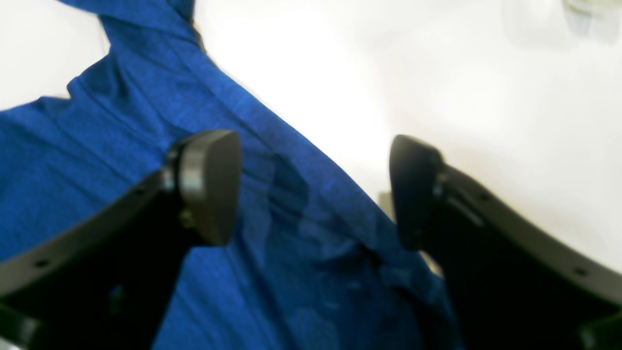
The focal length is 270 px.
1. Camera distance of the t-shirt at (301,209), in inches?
~6.3 in.
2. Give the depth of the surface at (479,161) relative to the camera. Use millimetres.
~141 mm.
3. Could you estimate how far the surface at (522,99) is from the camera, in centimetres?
~13.6 cm.
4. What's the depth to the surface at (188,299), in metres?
~0.169 m.
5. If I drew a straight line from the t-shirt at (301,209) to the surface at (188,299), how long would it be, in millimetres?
~94 mm.
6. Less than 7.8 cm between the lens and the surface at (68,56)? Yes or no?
No.
